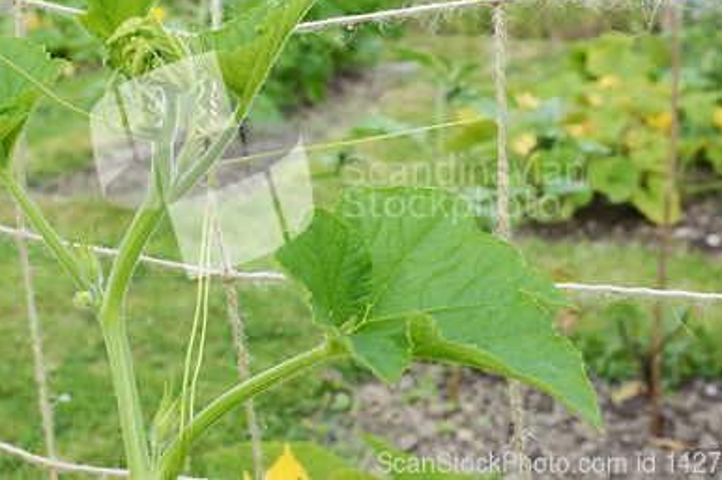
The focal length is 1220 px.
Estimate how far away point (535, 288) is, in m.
0.65
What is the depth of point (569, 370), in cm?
61.1
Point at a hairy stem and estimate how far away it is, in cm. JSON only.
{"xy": [126, 393], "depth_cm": 66.4}
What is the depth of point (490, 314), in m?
0.63
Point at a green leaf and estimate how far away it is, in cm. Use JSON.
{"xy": [431, 292], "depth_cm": 64.8}
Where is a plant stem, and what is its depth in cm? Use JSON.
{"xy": [118, 327], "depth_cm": 66.7}
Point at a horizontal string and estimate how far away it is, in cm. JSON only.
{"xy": [100, 251], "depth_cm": 85.7}
